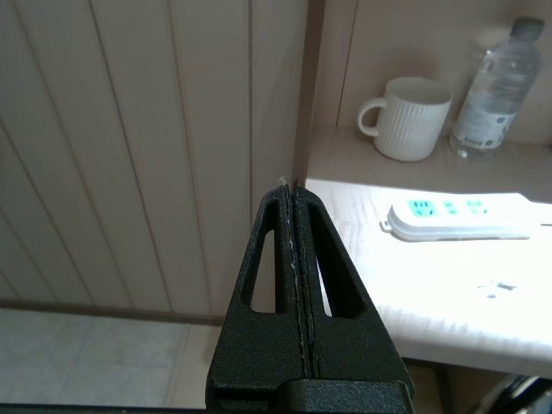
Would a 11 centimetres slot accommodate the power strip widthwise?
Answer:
yes
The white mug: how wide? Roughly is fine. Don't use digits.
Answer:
eleven centimetres
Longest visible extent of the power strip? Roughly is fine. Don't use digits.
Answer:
sixteen centimetres
